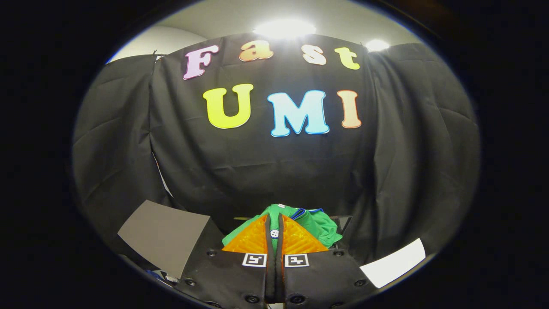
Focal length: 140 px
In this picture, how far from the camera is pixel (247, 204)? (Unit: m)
1.012

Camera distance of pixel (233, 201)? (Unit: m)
0.997

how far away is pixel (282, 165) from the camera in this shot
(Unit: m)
0.915

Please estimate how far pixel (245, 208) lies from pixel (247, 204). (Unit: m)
0.045

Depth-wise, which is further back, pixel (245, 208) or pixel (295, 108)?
pixel (245, 208)

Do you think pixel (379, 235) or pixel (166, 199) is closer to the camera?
pixel (379, 235)

